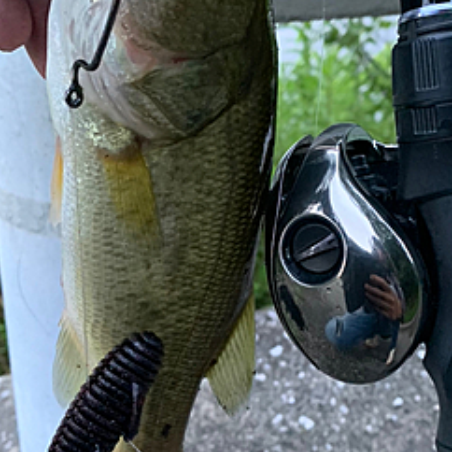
[INFO] measured depth of the black soft plastic lure @ column 92, row 437: 32.4 cm
[INFO] the fish camera depth: 32.8 cm
[INFO] the black soft plastic lure @ column 92, row 437 to the baitcasting reel @ column 346, row 256 straight line: 8.8 cm
